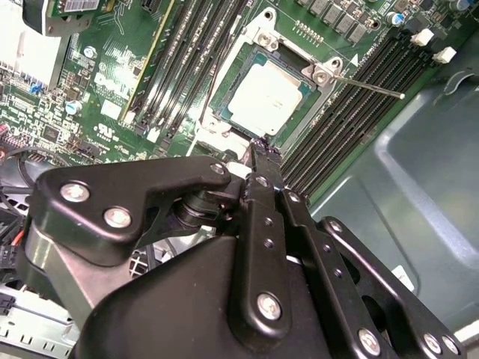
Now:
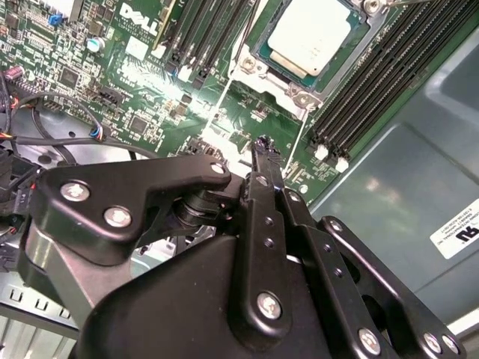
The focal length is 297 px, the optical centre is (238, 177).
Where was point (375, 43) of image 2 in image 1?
[327, 106]
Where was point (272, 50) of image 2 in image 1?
[232, 114]
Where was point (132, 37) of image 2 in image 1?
[106, 101]
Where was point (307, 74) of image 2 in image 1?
[265, 133]
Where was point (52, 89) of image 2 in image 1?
[36, 143]
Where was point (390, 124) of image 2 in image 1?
[345, 174]
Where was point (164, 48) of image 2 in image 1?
[133, 114]
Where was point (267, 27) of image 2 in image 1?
[227, 93]
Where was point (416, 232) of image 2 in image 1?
hidden
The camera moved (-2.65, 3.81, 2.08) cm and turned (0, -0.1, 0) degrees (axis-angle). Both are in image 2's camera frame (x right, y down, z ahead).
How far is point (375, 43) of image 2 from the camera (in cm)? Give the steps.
Same point in image 1: (327, 106)
Lens distortion: small
Corrected for the turn = (327, 106) rotated by (0, 0.1, 0) degrees = (328, 106)
Shift in y = 106 − 43 = 63 px
Pixels from centre = 106 − 177 = -71 px
Depth = (focal length × move down − pixels from centre × move ahead) / shift = (297 × 3.81 − (-71) × 2.08) / 63 = (1131.57 − (-147.68)) / 63 = 1279.25 / 63 = 20.3 cm
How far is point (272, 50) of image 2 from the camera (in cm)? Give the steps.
Same point in image 1: (232, 114)
Lens distortion: small
Corrected for the turn = (232, 114) rotated by (0, 0.1, 0) degrees = (233, 114)
Shift in y = 114 − 50 = 64 px
Pixels from centre = 114 − 177 = -63 px
Depth = (focal length × move down − pixels from centre × move ahead) / shift = (297 × 3.81 − (-63) × 2.08) / 64 = (1131.57 − (-131.04)) / 64 = 1262.61 / 64 = 19.7 cm
